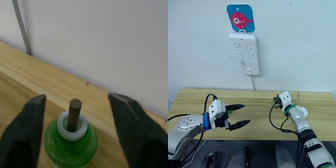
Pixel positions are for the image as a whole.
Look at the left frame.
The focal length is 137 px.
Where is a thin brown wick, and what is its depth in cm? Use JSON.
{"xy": [75, 114], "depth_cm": 8.7}
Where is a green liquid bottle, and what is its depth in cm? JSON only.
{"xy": [69, 141], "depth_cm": 9.2}
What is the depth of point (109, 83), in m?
0.193
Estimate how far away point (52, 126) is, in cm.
10.3
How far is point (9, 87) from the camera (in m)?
0.184
